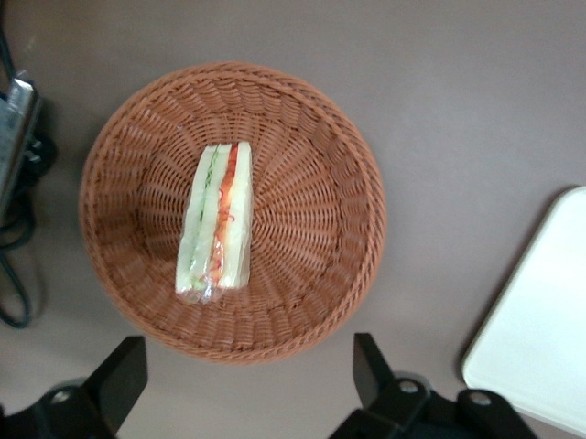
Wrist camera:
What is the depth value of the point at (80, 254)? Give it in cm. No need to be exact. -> 41cm or so.
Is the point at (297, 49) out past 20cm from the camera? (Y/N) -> Y
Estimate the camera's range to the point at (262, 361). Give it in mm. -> Roughly 361mm from the viewpoint.
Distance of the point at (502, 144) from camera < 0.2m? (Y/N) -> N
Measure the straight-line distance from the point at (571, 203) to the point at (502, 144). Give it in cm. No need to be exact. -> Around 10cm.
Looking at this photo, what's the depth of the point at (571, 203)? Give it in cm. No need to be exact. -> The camera is 38cm from the point at (571, 203).
